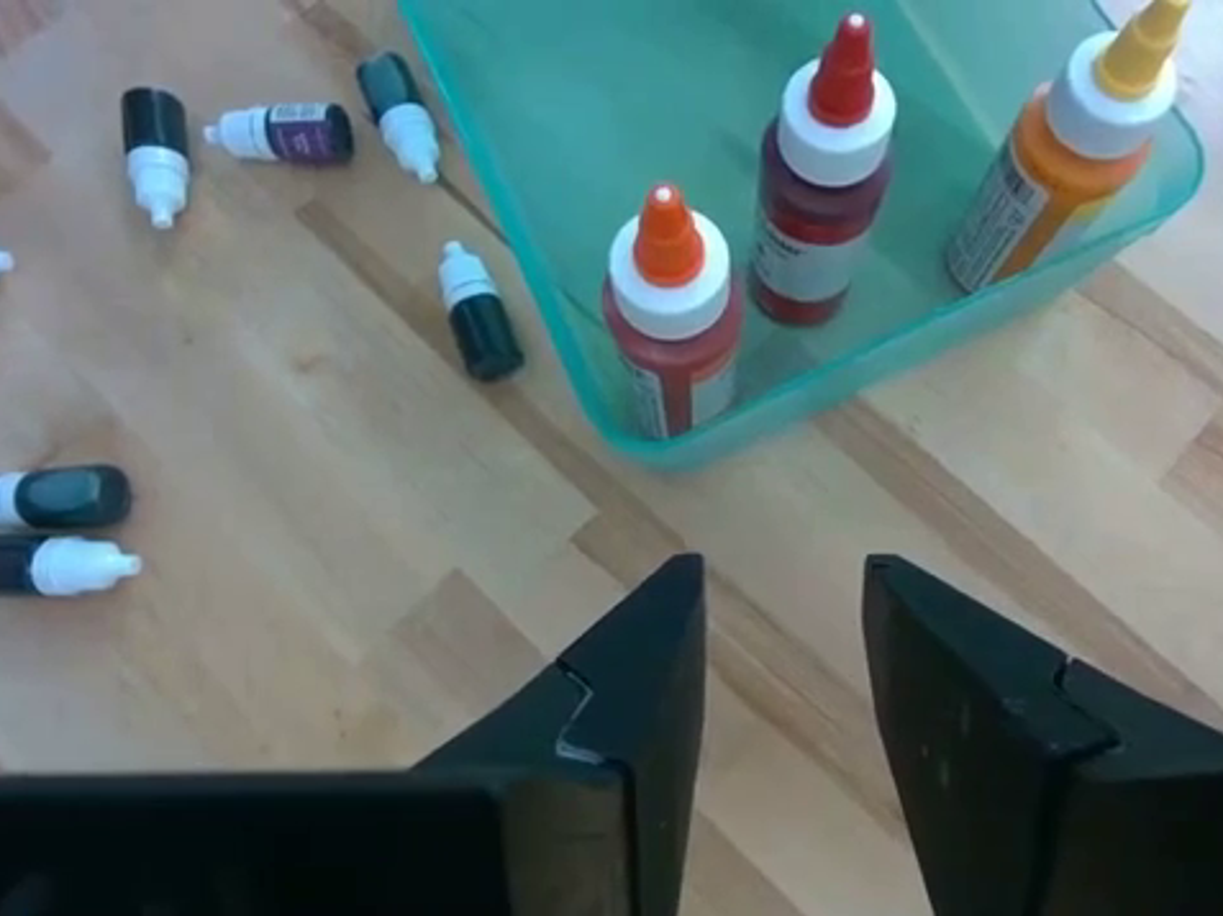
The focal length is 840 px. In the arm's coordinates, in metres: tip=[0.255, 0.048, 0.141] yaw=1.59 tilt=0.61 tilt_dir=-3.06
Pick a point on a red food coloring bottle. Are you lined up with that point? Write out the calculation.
Red food coloring bottle: pixel (670, 296)
Where the gripper would land if it went straight down: (778, 642)
Error right in the image ~ -0.025 m
Error up in the image ~ 0.071 m
Image right, in the arm's axes = (cos(yaw), sin(yaw)) = (cos(1.59), sin(1.59)) = (-0.019, 1.000)
Image up, in the arm's axes = (-sin(yaw), cos(yaw)) = (-1.000, -0.019)
Move = error right * image right + error up * image up = -0.025 * (-0.019, 1.000) + 0.071 * (-1.000, -0.019) = (-0.071, -0.026) m
Target = tip + move = (0.255, 0.048) + (-0.071, -0.026) = (0.184, 0.022) m
Length of the move = sqrt((-0.071)**2 + (-0.026)**2) = 0.076 m
Lined up (within 0.02 m)? 0.076 >= 0.02, so no
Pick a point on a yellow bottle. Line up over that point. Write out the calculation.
Yellow bottle: pixel (1075, 150)
Where the gripper would land if it went straight down: (778, 642)
Error right in the image ~ 0.076 m
Error up in the image ~ 0.121 m
Image right, in the arm's axes = (cos(yaw), sin(yaw)) = (cos(1.59), sin(1.59)) = (-0.019, 1.000)
Image up, in the arm's axes = (-sin(yaw), cos(yaw)) = (-1.000, -0.019)
Move = error right * image right + error up * image up = 0.076 * (-0.019, 1.000) + 0.121 * (-1.000, -0.019) = (-0.122, 0.074) m
Target = tip + move = (0.255, 0.048) + (-0.122, 0.074) = (0.133, 0.122) m
Length of the move = sqrt((-0.122)**2 + 0.074**2) = 0.143 m
Lined up already (within 0.02 m)? 0.143 >= 0.02, so no
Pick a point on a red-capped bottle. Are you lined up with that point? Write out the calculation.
Red-capped bottle: pixel (824, 150)
Where the gripper would land if it went straight down: (778, 642)
Error right in the image ~ 0.011 m
Error up in the image ~ 0.109 m
Image right, in the arm's axes = (cos(yaw), sin(yaw)) = (cos(1.59), sin(1.59)) = (-0.019, 1.000)
Image up, in the arm's axes = (-sin(yaw), cos(yaw)) = (-1.000, -0.019)
Move = error right * image right + error up * image up = 0.011 * (-0.019, 1.000) + 0.109 * (-1.000, -0.019) = (-0.109, 0.009) m
Target = tip + move = (0.255, 0.048) + (-0.109, 0.009) = (0.146, 0.057) m
Length of the move = sqrt((-0.109)**2 + 0.009**2) = 0.109 m
Lined up (within 0.02 m)? 0.109 >= 0.02, so no
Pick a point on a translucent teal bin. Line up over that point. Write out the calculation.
Translucent teal bin: pixel (608, 91)
Where the gripper would land if it went straight down: (778, 642)
Error right in the image ~ -0.059 m
Error up in the image ~ 0.198 m
Image right, in the arm's axes = (cos(yaw), sin(yaw)) = (cos(1.59), sin(1.59)) = (-0.019, 1.000)
Image up, in the arm's axes = (-sin(yaw), cos(yaw)) = (-1.000, -0.019)
Move = error right * image right + error up * image up = -0.059 * (-0.019, 1.000) + 0.198 * (-1.000, -0.019) = (-0.197, -0.063) m
Target = tip + move = (0.255, 0.048) + (-0.197, -0.063) = (0.058, -0.015) m
Length of the move = sqrt((-0.197)**2 + (-0.063)**2) = 0.207 m
Lined up already (within 0.02 m)? 0.207 >= 0.02, so no
